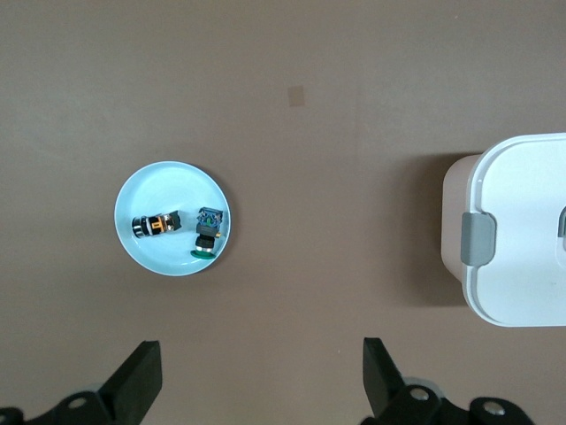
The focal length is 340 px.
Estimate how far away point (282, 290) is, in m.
0.581
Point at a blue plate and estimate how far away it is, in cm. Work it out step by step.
Pixel: (162, 188)
Opposite edges: (133, 258), (211, 179)
Apparent size = sqrt((211 - 133)**2 + (258 - 179)**2) = 111 px
Actual size ~ 18.4 cm
Distance = focal length * actual size / apparent size = 340 * 18.4 / 111 = 56.4 cm
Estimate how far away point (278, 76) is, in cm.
52.2
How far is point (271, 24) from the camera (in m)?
0.510
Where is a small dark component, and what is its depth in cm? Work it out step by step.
Pixel: (156, 225)
Opposite edges: (133, 228), (179, 220)
Apparent size = sqrt((179 - 133)**2 + (228 - 220)**2) = 47 px
Actual size ~ 7.1 cm
Distance = focal length * actual size / apparent size = 340 * 7.1 / 47 = 51.4 cm
